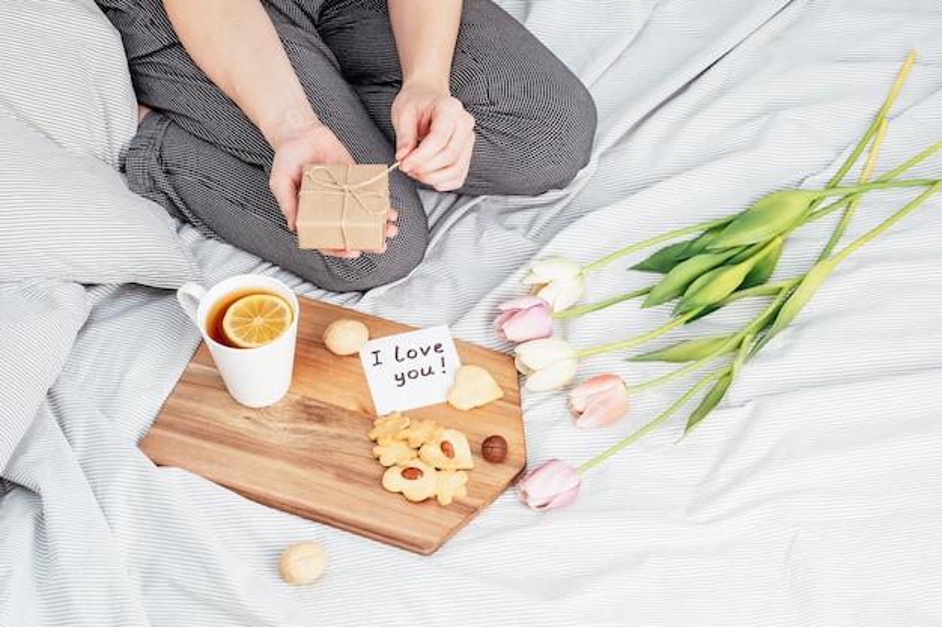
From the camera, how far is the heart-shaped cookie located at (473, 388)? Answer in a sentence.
From the viewpoint of this photo, the heart-shaped cookie located at (473, 388) is 130.0 centimetres away.
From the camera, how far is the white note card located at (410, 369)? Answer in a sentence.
From the viewpoint of this photo, the white note card located at (410, 369) is 132.4 centimetres away.
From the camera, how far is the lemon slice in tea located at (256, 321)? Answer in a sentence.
From the viewpoint of this photo, the lemon slice in tea located at (256, 321) is 121.7 centimetres away.
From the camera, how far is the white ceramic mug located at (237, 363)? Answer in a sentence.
From the viewpoint of this photo, the white ceramic mug located at (237, 363) is 121.1 centimetres away.
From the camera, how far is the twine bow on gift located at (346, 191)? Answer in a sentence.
From the viewpoint of this photo, the twine bow on gift located at (346, 191) is 121.0 centimetres away.
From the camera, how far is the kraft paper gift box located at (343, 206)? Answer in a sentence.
From the viewpoint of this photo, the kraft paper gift box located at (343, 206) is 120.5 centimetres away.
